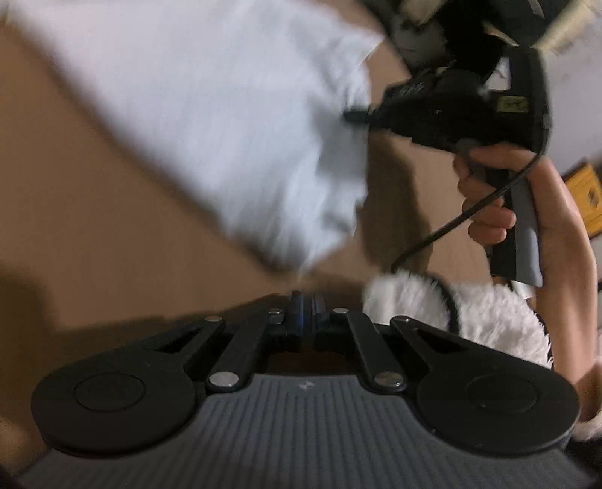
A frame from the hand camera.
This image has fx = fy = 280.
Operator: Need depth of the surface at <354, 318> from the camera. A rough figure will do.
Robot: approx. 10 cm
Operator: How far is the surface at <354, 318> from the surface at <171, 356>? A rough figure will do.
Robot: approx. 7 cm
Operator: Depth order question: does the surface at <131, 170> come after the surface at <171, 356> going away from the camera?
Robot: yep
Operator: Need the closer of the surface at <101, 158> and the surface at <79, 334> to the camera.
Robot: the surface at <79, 334>
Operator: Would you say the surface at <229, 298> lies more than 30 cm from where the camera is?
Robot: nope
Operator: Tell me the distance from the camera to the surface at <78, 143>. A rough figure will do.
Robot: approx. 14 cm
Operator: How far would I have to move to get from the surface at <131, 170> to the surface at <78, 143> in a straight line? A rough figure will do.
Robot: approx. 5 cm
